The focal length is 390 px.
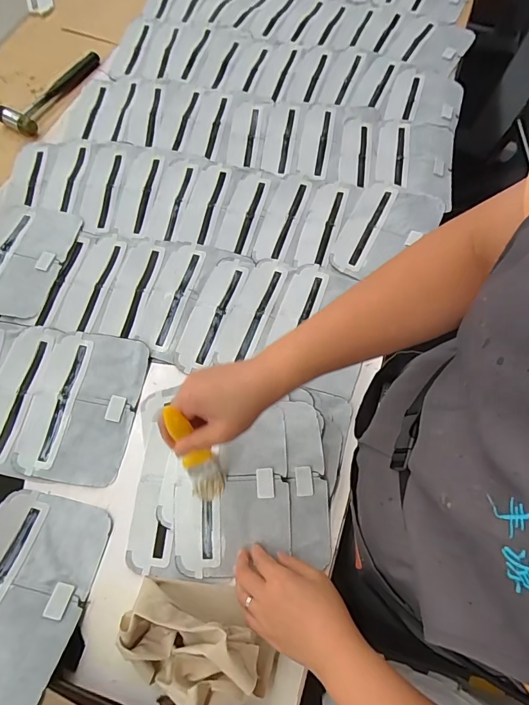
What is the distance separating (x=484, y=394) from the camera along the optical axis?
205mm

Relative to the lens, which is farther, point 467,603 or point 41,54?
point 41,54

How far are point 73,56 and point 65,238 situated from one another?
1.462 ft

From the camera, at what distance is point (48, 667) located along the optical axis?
35.0cm

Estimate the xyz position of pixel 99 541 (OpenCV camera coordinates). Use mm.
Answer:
(-189, 216, 431)

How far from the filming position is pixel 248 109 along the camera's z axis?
0.734 meters

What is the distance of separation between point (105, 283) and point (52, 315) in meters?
0.085

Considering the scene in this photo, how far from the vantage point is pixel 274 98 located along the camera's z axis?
74.9 centimetres

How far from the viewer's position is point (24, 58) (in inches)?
29.44

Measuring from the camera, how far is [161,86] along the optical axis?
0.740 metres

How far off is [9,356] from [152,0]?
0.833 meters

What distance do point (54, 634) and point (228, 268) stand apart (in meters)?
0.486

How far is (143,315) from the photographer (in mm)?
550

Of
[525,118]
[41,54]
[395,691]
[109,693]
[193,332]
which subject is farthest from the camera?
[525,118]

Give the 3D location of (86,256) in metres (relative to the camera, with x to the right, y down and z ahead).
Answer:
(-0.268, -0.144, 0.589)

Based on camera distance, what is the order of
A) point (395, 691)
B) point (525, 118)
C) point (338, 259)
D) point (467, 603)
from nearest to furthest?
1. point (467, 603)
2. point (395, 691)
3. point (338, 259)
4. point (525, 118)

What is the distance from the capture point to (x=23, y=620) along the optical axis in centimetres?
37.6

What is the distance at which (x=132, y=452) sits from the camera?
473 mm

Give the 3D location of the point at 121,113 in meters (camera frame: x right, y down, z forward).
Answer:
(-0.255, -0.424, 0.708)

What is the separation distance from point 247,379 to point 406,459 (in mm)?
147

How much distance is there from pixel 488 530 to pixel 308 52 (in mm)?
915

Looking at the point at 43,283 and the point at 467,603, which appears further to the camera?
the point at 43,283

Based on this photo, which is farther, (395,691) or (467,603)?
(395,691)
